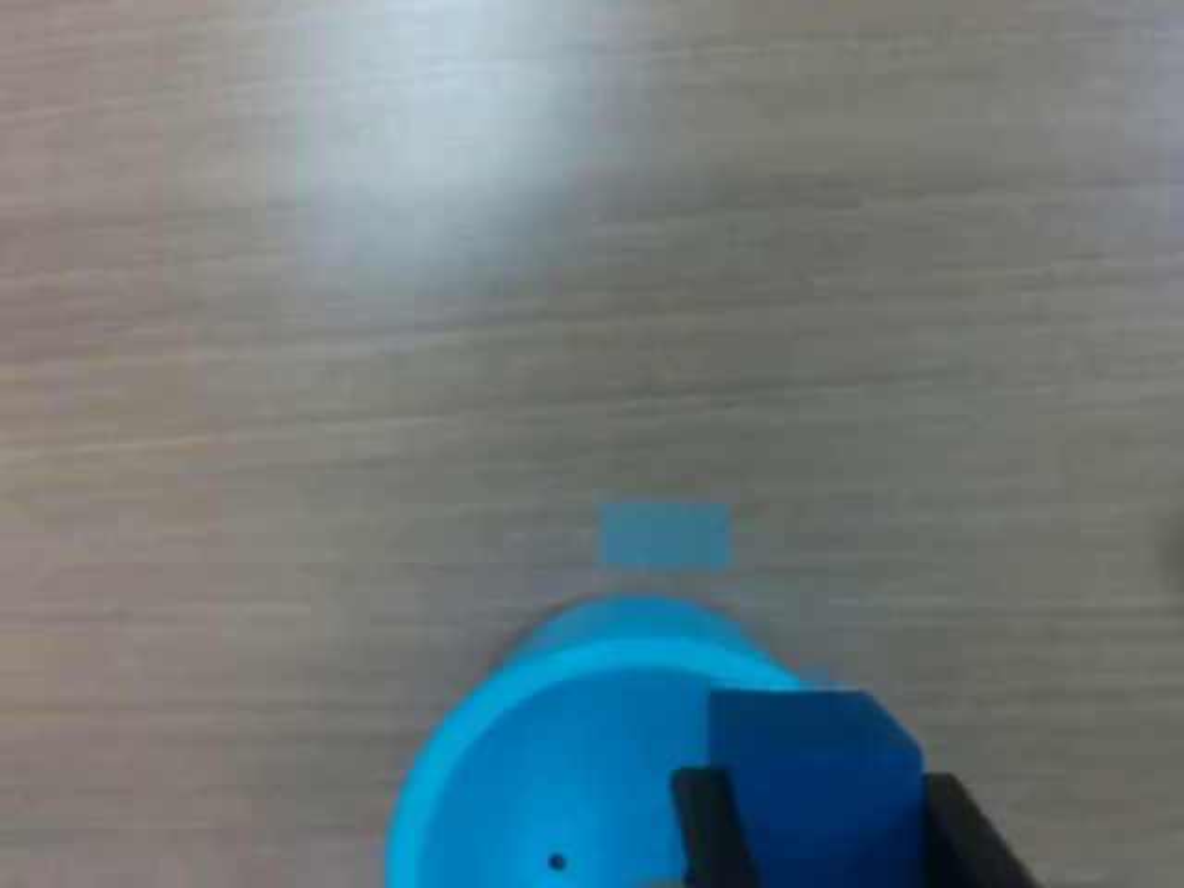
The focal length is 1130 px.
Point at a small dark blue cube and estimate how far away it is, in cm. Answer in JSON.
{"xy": [809, 777], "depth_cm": 14.8}
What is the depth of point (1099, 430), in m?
0.281
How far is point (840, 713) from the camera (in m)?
0.164
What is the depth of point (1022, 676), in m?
0.287
